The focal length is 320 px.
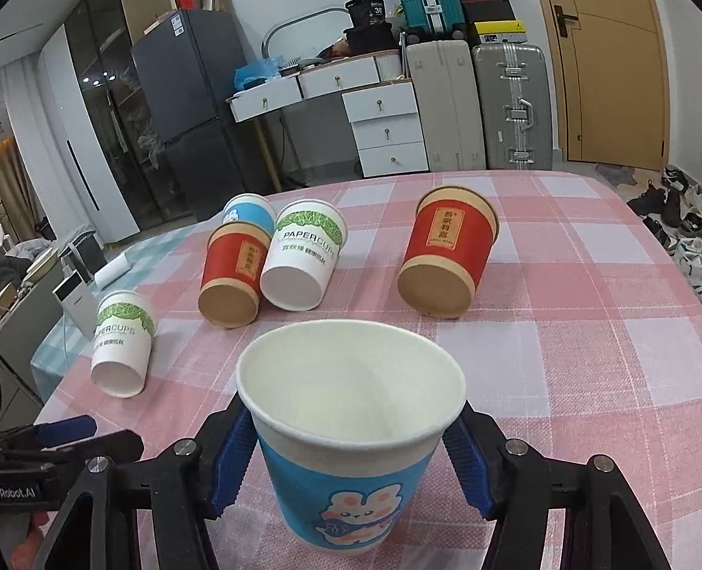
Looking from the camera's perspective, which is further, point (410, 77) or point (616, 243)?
point (410, 77)

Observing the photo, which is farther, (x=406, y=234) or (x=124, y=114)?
(x=124, y=114)

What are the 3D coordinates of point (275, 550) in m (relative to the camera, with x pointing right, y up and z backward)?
(-0.039, -0.135, -0.118)

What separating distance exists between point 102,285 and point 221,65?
5.146 feet

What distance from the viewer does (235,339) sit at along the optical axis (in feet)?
0.866

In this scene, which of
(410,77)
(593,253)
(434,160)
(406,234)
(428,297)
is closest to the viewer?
(428,297)

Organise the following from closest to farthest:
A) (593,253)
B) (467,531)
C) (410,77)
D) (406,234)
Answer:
1. (467,531)
2. (593,253)
3. (406,234)
4. (410,77)

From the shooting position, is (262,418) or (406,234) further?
(406,234)

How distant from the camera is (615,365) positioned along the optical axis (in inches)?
5.89

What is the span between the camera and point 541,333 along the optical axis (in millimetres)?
191

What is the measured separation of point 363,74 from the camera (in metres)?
1.314

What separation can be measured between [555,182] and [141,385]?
0.558 metres

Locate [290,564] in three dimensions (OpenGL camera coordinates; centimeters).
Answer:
(-3.0, -13.8, -11.1)

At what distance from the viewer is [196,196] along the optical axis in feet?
6.372

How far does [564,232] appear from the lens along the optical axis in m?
0.276

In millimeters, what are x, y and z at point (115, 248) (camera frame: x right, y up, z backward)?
(-2323, 403, -2510)

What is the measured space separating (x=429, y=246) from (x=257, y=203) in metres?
0.244

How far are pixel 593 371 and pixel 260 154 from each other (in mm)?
2134

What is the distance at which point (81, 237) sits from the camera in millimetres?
1164

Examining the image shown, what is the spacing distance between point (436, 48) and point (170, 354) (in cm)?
156.0

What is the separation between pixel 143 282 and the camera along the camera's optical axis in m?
0.432

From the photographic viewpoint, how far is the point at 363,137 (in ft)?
5.043

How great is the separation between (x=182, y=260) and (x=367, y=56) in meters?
1.384
